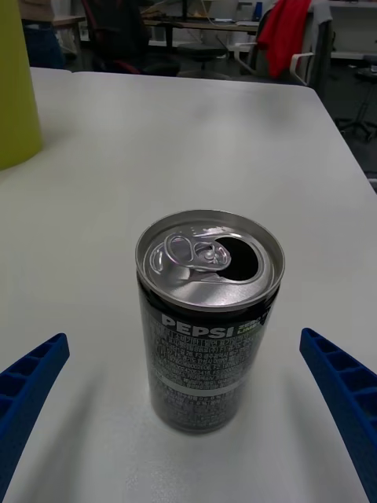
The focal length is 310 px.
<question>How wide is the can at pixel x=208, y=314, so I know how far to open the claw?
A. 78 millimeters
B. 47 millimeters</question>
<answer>B.</answer>
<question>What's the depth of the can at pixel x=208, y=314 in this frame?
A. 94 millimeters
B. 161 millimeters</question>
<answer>A.</answer>
